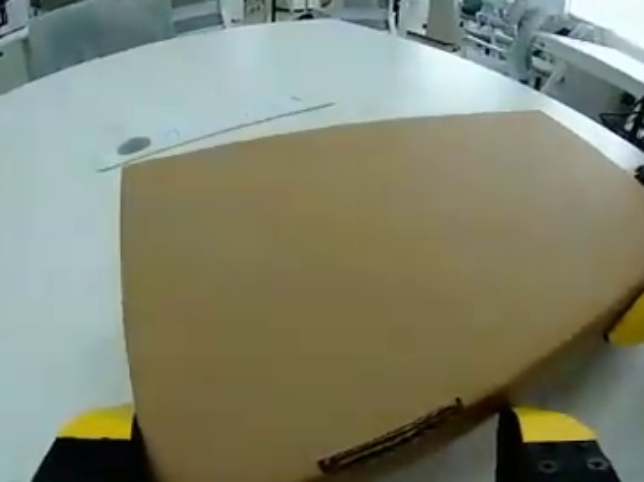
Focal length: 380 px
Question: What's the distance between the shoe box at (391, 294) and the point at (209, 96)?
A: 0.795 m
B: 2.339 m
C: 0.463 m
D: 1.363 m
Answer: C

Question: What's the distance between the point at (40, 24) and the point at (196, 209)?
A: 1.121 m
B: 1.597 m
Answer: A

Question: What's the distance between the point at (384, 205) and the point at (279, 457)?
A: 0.100 m
B: 0.054 m
C: 0.185 m
D: 0.029 m
Answer: A

Question: What's the distance between the point at (117, 38) and the point at (225, 56)?
A: 0.291 m
B: 0.541 m
C: 1.003 m
Answer: B

